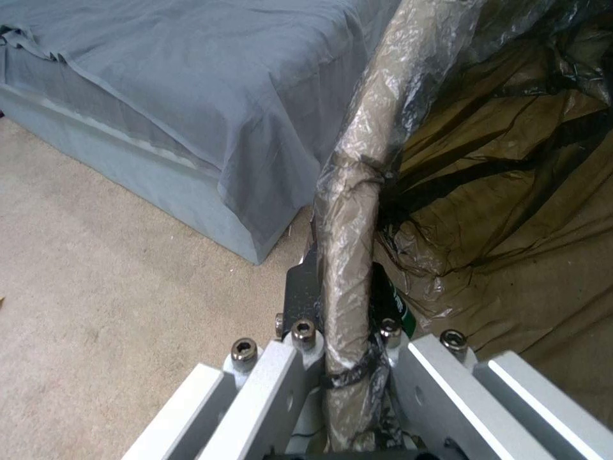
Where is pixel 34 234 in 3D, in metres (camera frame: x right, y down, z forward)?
(-0.647, -0.002, 0.746)

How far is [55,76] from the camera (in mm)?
597

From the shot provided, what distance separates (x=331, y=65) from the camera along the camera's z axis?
0.538 metres

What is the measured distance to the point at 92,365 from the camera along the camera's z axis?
52.0cm

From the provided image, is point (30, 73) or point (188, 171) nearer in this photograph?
point (188, 171)

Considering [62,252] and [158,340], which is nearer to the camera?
[158,340]

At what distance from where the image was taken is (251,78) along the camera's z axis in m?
0.415

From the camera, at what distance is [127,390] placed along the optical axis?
48.4cm

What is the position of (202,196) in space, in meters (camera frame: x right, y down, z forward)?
(-0.178, -0.052, 0.551)

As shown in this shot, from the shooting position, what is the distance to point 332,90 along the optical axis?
55.8 centimetres

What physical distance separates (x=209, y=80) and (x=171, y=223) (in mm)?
353

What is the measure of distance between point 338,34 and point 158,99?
311 mm

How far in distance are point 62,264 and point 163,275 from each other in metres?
0.252

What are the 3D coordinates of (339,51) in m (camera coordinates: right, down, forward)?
(0.066, -0.246, 0.552)

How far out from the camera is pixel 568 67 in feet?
0.527

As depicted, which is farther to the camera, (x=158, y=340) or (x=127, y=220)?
(x=127, y=220)

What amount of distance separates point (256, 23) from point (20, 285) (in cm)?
64.1

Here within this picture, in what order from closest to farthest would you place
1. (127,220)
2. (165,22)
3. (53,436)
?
(53,436), (165,22), (127,220)

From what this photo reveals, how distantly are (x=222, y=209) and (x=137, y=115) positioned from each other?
0.570ft

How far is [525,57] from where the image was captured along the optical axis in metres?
0.163

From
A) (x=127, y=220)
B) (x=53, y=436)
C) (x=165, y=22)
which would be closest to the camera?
(x=53, y=436)

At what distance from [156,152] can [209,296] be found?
0.209 meters

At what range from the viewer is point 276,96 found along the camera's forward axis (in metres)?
0.428
